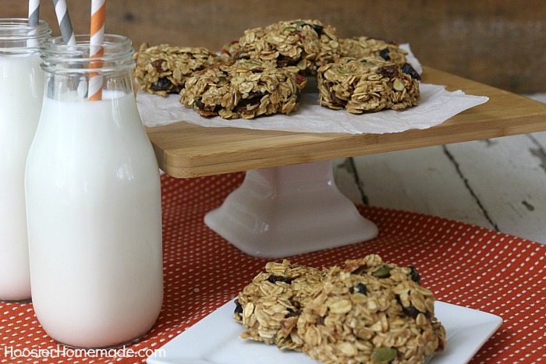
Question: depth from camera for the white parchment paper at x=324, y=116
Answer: 67.5 centimetres

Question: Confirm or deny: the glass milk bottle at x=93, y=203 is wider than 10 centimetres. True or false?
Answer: False

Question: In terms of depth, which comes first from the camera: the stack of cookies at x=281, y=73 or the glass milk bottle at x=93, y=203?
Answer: The glass milk bottle

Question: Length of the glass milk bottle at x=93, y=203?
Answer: 15.4 centimetres

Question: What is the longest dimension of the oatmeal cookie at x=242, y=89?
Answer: 7.2 centimetres

